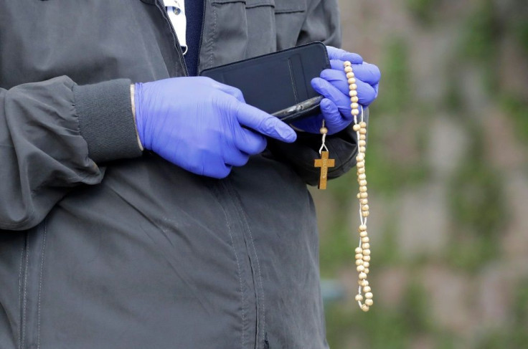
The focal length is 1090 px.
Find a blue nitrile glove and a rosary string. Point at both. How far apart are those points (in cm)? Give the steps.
Blue nitrile glove: pixel (203, 124), depth ≈ 119.9 cm
Rosary string: pixel (361, 193), depth ≈ 129.4 cm
Offset across the image ≈ 19.8 cm
Depth offset = 129.4 - 119.9 = 9.5 cm
Distance = √(offset across the image² + depth offset²) = √(19.8² + 9.5²) = 22.0 cm
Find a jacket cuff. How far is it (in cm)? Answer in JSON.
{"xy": [107, 120], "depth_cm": 116.1}
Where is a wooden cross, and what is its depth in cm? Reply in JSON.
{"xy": [323, 168], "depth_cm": 129.5}
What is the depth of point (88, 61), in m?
1.183
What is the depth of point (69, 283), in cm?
115.7
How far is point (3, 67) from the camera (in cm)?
117.9
